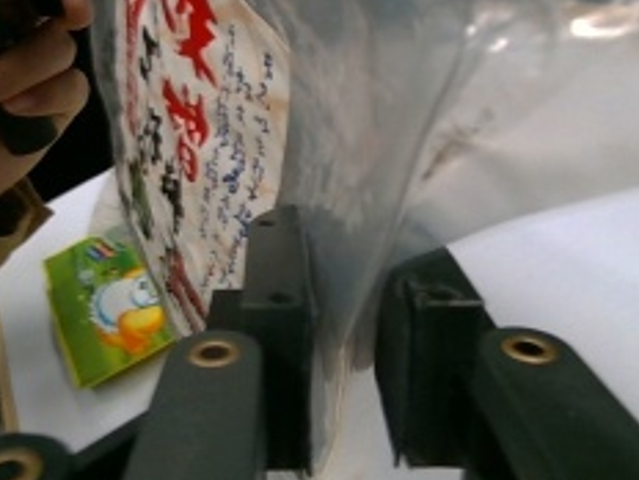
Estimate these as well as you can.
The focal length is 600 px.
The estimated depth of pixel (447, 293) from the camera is 7.9 cm.
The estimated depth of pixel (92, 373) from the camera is 32.1 cm.
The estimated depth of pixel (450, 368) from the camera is 7.8 cm.
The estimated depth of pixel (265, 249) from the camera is 9.1 cm.
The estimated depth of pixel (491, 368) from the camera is 6.9 cm.
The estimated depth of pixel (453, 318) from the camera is 7.6 cm.
